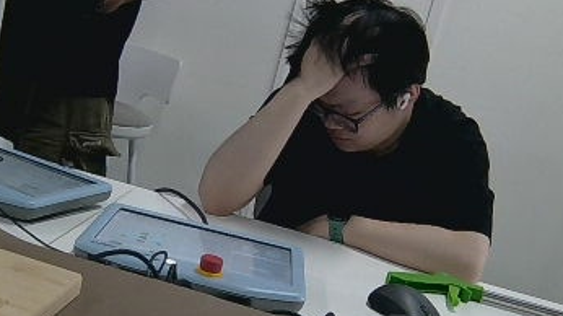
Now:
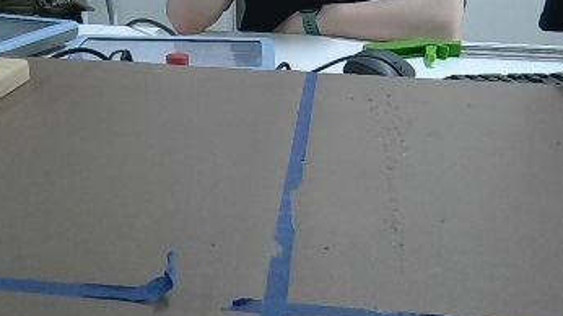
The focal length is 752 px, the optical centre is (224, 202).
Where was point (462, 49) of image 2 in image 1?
[484, 295]
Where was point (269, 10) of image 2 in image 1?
[297, 208]
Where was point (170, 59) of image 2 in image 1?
[204, 262]
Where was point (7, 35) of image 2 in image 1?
[41, 187]
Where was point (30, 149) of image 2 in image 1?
out of view
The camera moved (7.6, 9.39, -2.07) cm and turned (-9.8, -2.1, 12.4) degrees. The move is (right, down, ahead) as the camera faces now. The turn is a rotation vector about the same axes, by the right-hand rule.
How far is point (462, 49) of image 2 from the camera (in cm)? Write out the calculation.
Same point in image 1: (484, 295)
Lens distortion: small
Without the rotation = (484, 295) rotated by (9.8, 2.1, -12.4) degrees = (515, 105)
Parallax in y = 105 - 49 = 56 px
Pixels from centre = 105 - 202 = -97 px
Depth = (focal length * move down - pixels from centre * move ahead) / parallax = (752 * 9.39 - (-97) * (-2.07)) / 56 = (7061.28 - 200.79) / 56 = 6860.49 / 56 = 122.5 cm
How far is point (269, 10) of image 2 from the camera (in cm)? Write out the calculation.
Same point in image 1: (297, 208)
Lens distortion: small
Without the rotation = (297, 208) rotated by (9.8, 2.1, -12.4) degrees = (312, 60)
Parallax in y = 60 - 10 = 50 px
Pixels from centre = 60 - 202 = -142 px
Depth = (focal length * move down - pixels from centre * move ahead) / parallax = (752 * 9.39 - (-142) * (-2.07)) / 50 = (7061.28 - 293.94) / 50 = 6767.34 / 50 = 135.3 cm
